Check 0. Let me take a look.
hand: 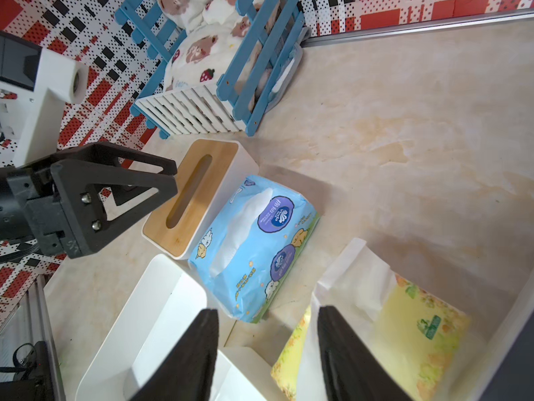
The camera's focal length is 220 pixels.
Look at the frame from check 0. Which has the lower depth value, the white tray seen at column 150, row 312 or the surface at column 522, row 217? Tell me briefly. The surface at column 522, row 217.
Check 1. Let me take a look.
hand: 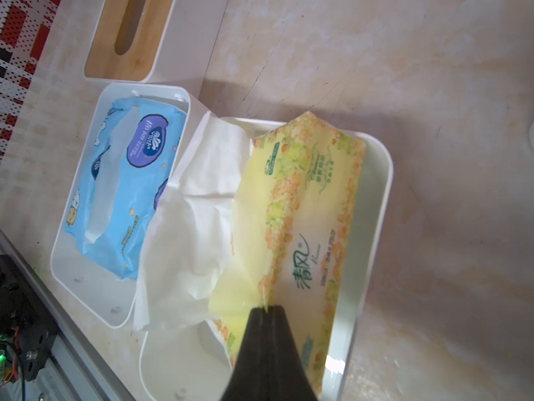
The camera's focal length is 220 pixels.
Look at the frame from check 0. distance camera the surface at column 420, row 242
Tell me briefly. The depth is 22.1 centimetres.
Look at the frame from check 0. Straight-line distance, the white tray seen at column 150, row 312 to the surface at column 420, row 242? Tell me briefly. Estimated: 35.2 centimetres.
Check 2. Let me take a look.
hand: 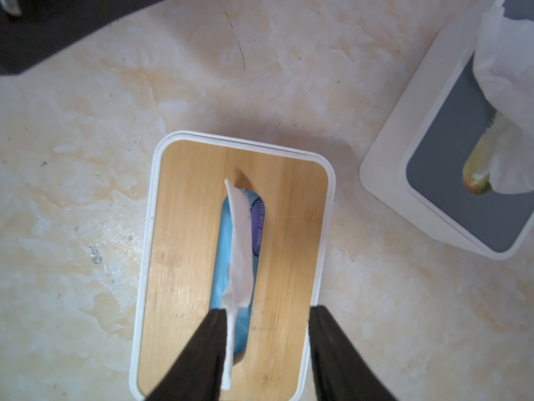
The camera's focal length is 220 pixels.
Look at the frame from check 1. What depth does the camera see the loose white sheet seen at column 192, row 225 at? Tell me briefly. Its depth is about 13.0 centimetres.
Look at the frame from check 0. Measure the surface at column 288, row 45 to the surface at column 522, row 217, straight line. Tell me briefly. They're about 43.4 centimetres apart.
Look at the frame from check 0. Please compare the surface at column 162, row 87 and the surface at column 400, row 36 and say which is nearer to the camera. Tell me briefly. Should be the surface at column 400, row 36.
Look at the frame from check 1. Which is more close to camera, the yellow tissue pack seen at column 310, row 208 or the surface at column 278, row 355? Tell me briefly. I'd say the surface at column 278, row 355.
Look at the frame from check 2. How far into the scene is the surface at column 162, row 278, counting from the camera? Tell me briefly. I'd say 14.9 centimetres.
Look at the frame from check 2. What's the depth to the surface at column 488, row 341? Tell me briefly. Depth: 26.1 centimetres.
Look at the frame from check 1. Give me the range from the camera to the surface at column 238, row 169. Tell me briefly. It's about 13.2 centimetres away.
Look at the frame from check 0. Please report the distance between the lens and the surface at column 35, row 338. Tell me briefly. 44.9 centimetres, roughly.
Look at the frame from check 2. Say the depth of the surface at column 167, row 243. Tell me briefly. That's 14.8 centimetres.
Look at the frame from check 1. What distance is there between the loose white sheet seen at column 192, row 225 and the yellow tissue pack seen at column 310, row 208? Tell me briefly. Roughly 7.0 centimetres in a straight line.
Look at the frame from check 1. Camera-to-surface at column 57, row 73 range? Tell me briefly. Around 38.9 centimetres.
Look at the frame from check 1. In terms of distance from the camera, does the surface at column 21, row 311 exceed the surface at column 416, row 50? Yes
